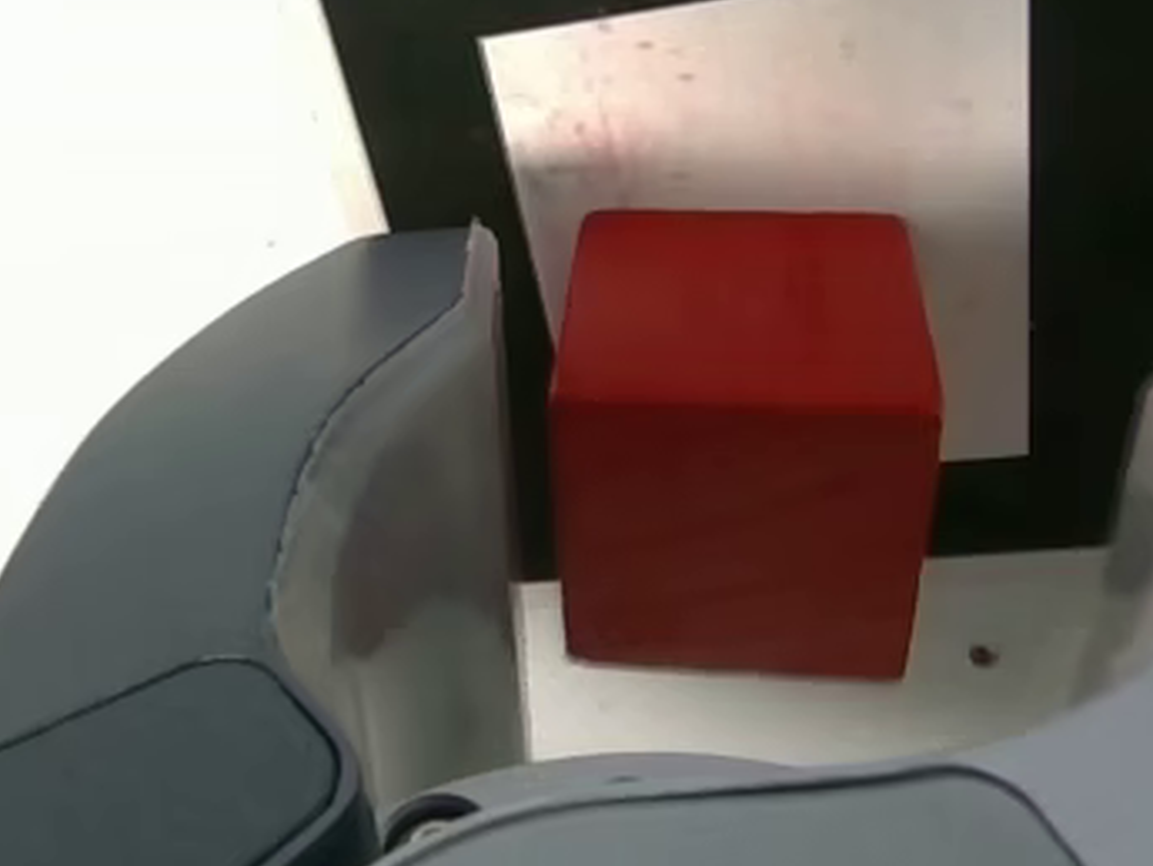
The red cube has a width of 3.9 centimetres.
